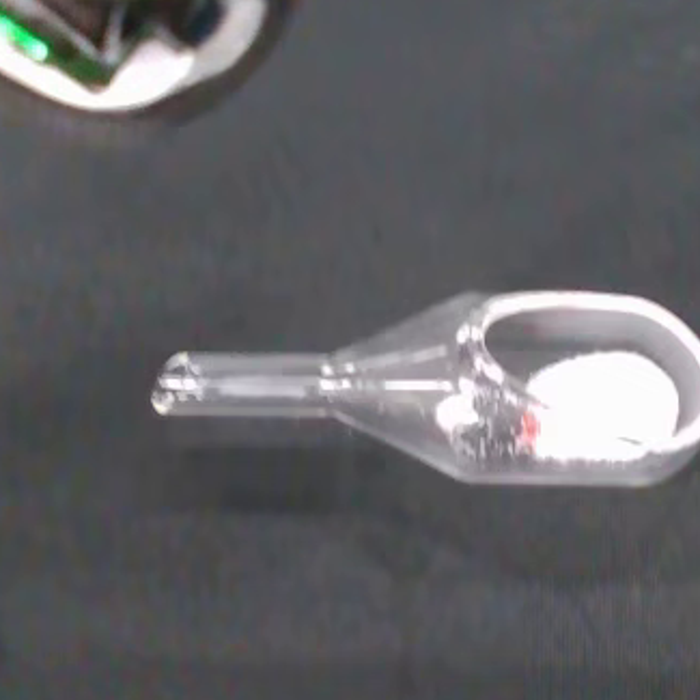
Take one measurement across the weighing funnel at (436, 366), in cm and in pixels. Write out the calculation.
Real span ~ 3.2 cm
Edges: (436, 304), (436, 470)
Span in the image = 470 - 304 = 166 px
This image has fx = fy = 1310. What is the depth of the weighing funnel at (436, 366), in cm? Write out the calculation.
Depth = focal length * real span / span in the image = 1310 * 3.2 / 166 = 25.3 cm
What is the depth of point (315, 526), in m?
0.249
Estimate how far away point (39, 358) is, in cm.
27.6
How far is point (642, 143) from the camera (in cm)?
30.2
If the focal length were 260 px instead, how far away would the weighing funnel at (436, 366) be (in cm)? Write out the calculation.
Depth = focal length * real span / span in the image = 260 * 3.2 / 166 = 5.0 cm
